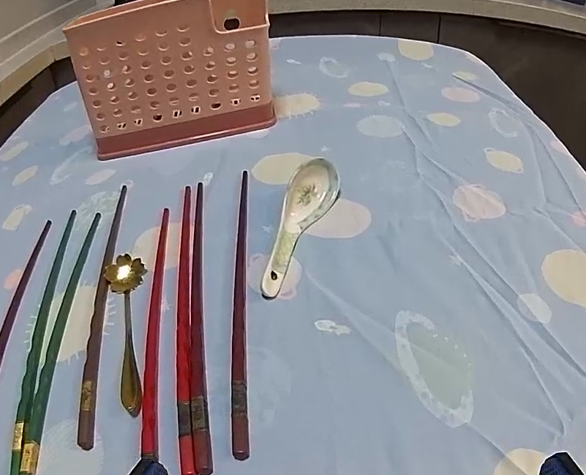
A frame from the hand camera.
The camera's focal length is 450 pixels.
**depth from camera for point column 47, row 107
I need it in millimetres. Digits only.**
615

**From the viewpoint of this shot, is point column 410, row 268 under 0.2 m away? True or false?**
false

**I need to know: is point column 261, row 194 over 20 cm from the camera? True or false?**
true

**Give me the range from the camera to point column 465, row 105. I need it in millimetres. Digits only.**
466

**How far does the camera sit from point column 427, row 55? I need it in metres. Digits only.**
0.592

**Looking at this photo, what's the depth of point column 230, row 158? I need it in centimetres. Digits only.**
39.6

